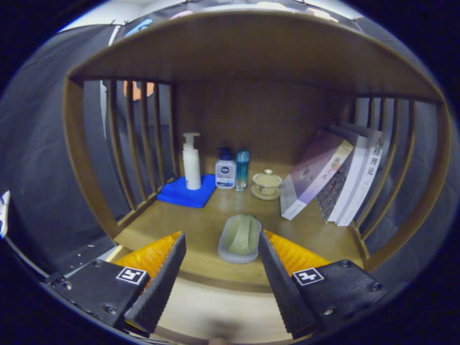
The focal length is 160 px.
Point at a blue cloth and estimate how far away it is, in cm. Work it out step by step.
Position in the image: (175, 195)
Opposite edges: (157, 195), (214, 190)
Size in pixels = √((214 − 157)² + (195 − 190)²) = 57 px
True size ≈ 16.3 cm
Depth = focal length × true size ÷ size in pixels = 160 × 16.3 ÷ 57 = 45.8 cm
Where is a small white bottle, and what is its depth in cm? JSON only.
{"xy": [224, 166], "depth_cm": 45.5}
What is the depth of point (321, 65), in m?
0.156
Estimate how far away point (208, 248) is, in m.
0.272
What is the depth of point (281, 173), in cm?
46.7
